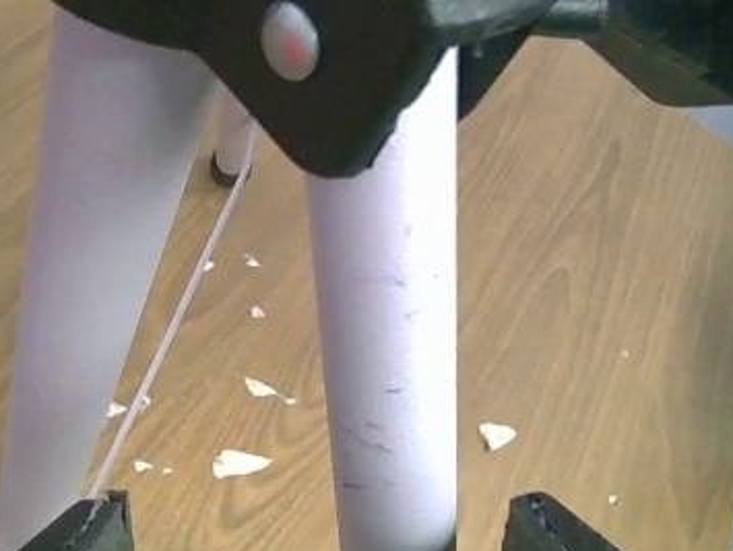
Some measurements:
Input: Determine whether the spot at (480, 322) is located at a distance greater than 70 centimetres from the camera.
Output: No.
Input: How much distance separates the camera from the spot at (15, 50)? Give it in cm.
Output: 38.1 centimetres.
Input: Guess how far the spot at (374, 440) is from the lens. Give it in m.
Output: 0.079 metres.
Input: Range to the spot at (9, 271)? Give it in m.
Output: 0.316 metres.
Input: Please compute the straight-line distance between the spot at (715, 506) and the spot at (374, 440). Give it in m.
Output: 0.368 metres.
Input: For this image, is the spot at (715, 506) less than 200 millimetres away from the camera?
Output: No.
